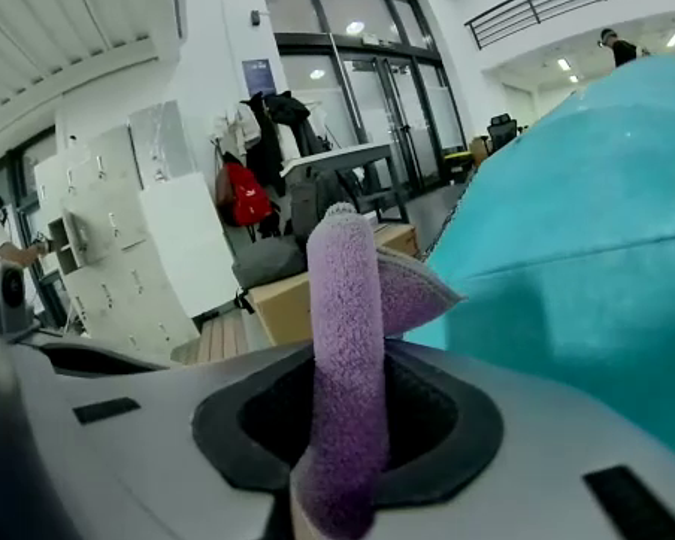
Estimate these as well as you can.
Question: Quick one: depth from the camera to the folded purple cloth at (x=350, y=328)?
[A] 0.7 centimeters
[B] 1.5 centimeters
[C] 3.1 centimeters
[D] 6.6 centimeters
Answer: [D]

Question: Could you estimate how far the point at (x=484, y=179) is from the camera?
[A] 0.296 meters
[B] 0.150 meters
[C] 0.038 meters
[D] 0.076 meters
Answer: [A]

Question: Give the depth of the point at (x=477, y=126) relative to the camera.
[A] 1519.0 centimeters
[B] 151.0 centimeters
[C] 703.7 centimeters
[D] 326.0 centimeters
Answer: [D]

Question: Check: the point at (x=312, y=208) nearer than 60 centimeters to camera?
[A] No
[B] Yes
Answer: [A]

